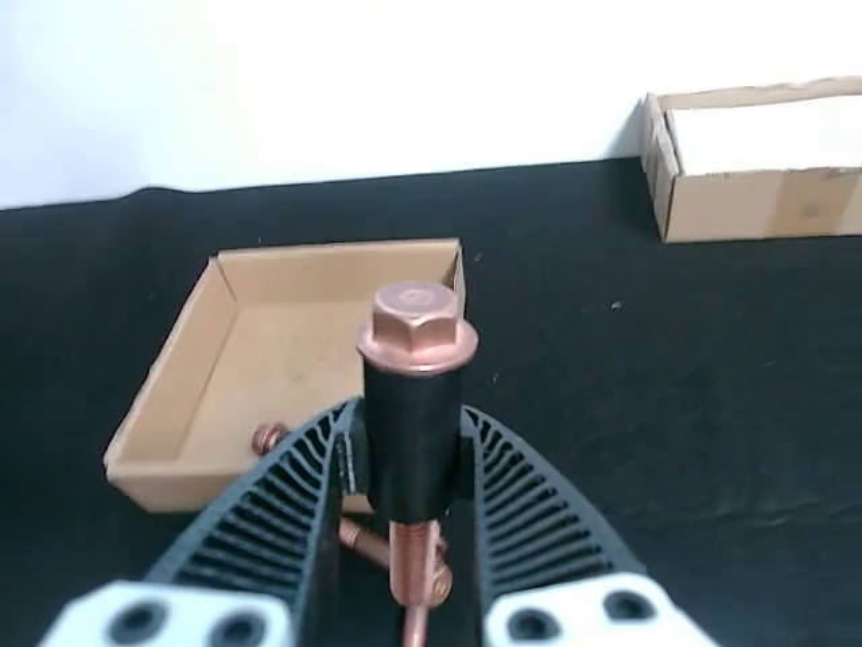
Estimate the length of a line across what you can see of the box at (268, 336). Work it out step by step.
Actual size ≈ 18.9 cm
Edges: (104, 457), (400, 241)
Size in pixels = √((400 − 104)² + (457 − 241)²) = 366 px
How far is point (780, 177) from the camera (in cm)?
33.8
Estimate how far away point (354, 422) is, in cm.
12.1
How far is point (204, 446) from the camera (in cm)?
32.8
